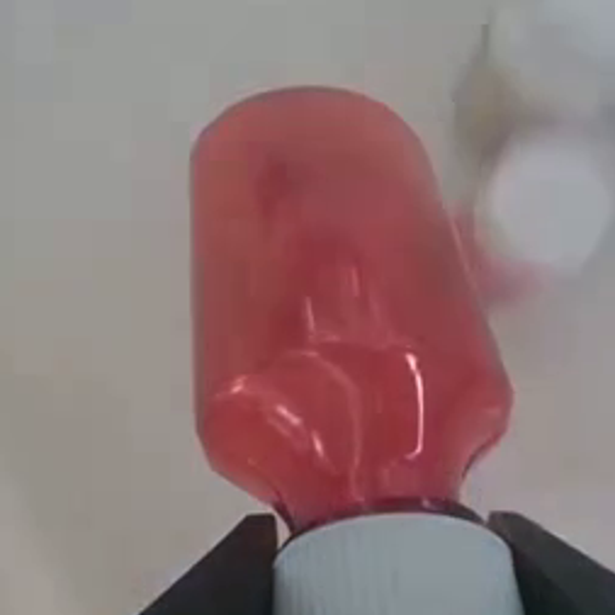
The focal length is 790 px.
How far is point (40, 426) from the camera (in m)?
0.301
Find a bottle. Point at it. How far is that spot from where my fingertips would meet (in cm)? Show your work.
Where the fingertips would meet: at (364, 556), depth: about 10.9 cm
Bottle: at (353, 395), depth: about 9.3 cm
Ahead = object depth - fingertip depth = 9.3 - 10.9 = -1.6 cm
Right of the fingertips: about -0.3 cm
Down from the fingertips: about -2.2 cm
Straight-line distance = sqrt(ahead^2 + right^2 + down^2) = sqrt((-1.6)^2 + (-0.3)^2 + (-2.2)^2) = 2.7 cm
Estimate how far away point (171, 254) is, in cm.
30.6
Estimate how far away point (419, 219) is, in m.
0.112
